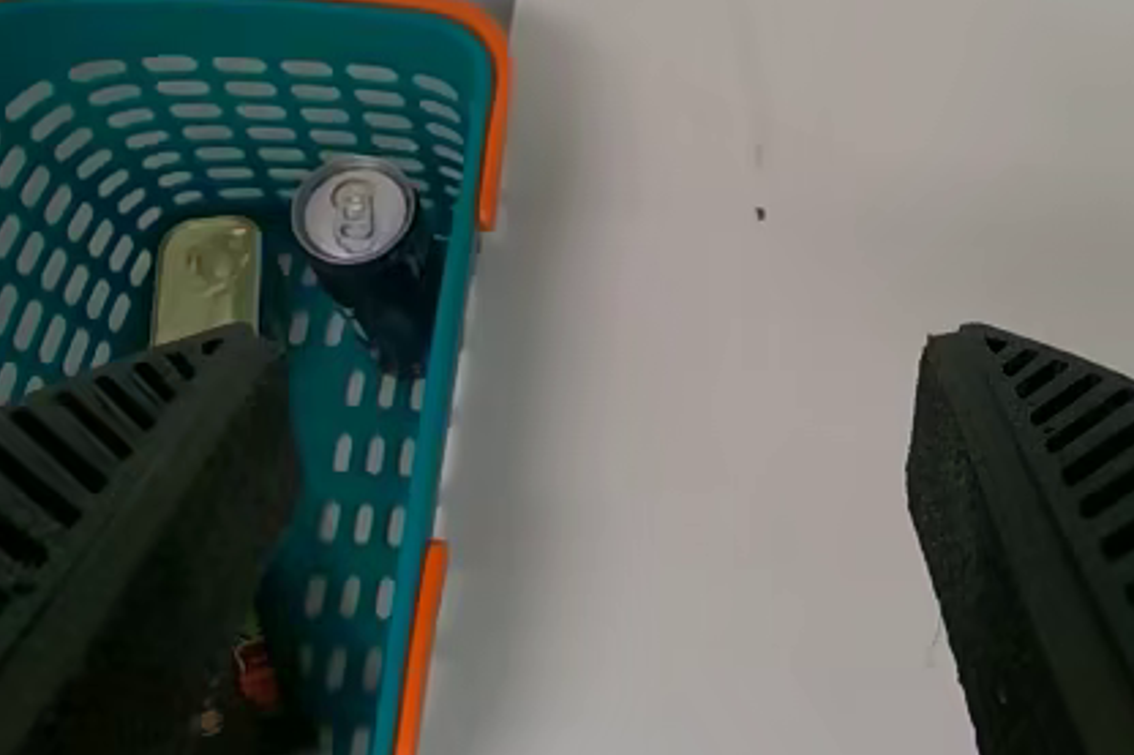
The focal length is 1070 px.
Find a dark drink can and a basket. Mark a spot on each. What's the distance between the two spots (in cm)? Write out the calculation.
Dark drink can: at (363, 233), depth ≈ 47.1 cm
Basket: at (61, 118), depth ≈ 52.9 cm
Offset in the image plane ≈ 18.0 cm
Depth offset = 52.9 - 47.1 = 5.8 cm
Distance = √(offset in the image plane² + depth offset²) = √(18.0² + 5.8²) = 18.9 cm
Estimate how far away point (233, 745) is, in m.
0.456
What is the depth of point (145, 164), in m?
0.583
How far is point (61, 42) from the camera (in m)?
0.502
